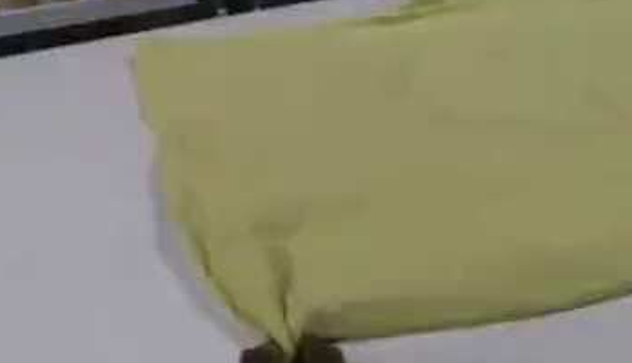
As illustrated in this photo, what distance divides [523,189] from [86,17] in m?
0.94

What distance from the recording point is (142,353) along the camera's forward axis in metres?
0.24

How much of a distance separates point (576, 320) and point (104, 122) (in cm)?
33.2

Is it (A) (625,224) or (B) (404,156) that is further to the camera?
(B) (404,156)

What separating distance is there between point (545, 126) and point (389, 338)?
0.20m

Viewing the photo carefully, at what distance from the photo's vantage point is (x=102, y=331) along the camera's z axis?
0.25m

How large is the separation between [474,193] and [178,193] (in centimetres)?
15.8

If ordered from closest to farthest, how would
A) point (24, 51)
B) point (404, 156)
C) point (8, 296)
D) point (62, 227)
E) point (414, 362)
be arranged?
point (414, 362) < point (8, 296) < point (62, 227) < point (404, 156) < point (24, 51)

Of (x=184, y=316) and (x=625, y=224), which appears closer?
(x=184, y=316)

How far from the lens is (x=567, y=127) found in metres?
0.38

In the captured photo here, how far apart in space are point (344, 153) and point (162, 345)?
6.58 inches

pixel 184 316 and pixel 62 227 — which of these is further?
pixel 62 227

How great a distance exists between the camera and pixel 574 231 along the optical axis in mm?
291

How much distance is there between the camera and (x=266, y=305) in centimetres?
25.0

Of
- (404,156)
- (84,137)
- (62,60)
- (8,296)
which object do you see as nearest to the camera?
(8,296)

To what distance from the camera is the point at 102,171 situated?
368 mm

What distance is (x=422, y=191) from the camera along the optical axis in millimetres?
324

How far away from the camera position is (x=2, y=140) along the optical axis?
1.349ft

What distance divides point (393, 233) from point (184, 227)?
10.6 cm

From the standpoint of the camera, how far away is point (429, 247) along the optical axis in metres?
0.28

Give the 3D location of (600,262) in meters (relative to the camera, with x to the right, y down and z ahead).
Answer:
(0.124, 0.036, 0.274)

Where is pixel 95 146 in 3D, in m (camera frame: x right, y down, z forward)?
(-0.151, -0.024, 0.397)

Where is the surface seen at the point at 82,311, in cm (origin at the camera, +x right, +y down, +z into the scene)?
(-10.5, 5.9, 25.9)
